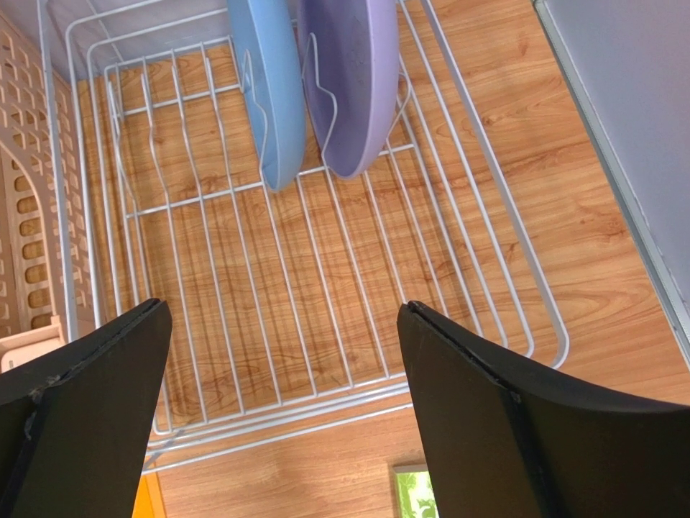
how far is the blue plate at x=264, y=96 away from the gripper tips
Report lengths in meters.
0.184 m
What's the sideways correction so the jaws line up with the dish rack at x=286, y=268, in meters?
0.004 m to the right
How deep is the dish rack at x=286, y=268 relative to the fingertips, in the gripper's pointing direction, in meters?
0.171 m
